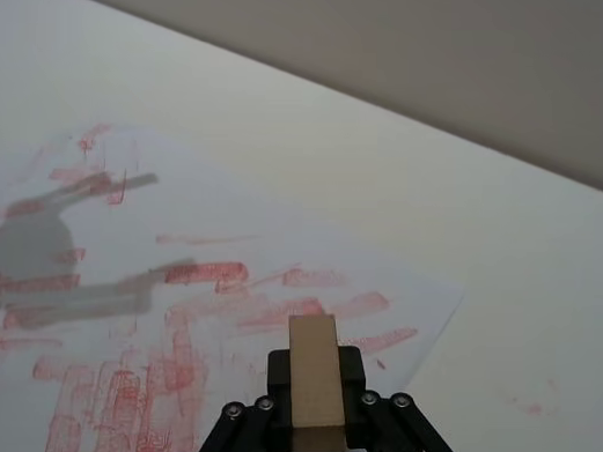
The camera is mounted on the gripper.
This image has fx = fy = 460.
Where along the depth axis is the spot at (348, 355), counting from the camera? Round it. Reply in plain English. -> Seen from the camera, the spot at (348, 355) lies at a depth of 0.16 m.
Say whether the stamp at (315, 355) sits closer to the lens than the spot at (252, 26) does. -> Yes.
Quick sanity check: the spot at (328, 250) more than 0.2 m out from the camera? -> Yes.
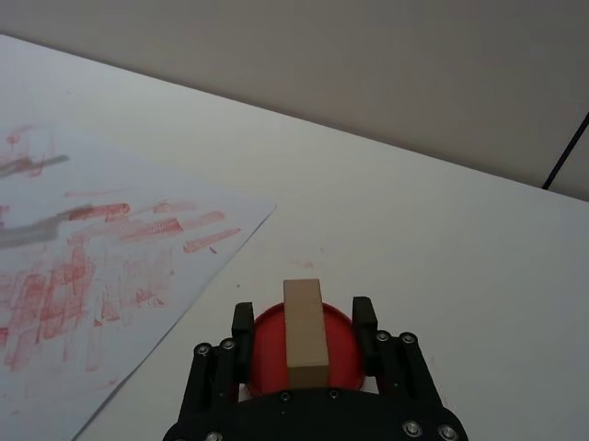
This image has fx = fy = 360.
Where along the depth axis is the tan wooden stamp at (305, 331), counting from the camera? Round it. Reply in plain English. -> Seen from the camera, the tan wooden stamp at (305, 331) lies at a depth of 0.15 m.
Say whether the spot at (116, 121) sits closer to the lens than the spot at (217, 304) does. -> No.
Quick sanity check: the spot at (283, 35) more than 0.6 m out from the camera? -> No.
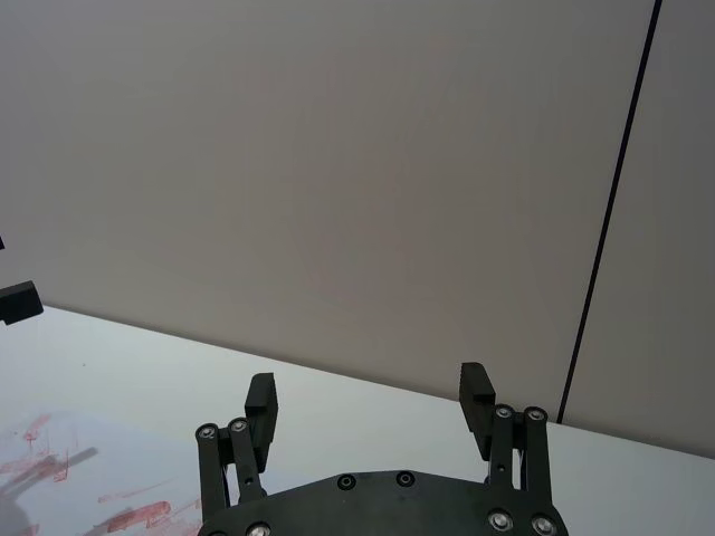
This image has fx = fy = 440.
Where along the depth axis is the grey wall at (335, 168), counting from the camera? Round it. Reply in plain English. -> Seen from the camera, the grey wall at (335, 168) lies at a depth of 0.41 m.
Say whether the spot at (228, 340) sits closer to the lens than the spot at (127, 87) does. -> No.
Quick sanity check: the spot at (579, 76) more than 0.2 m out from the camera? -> Yes.
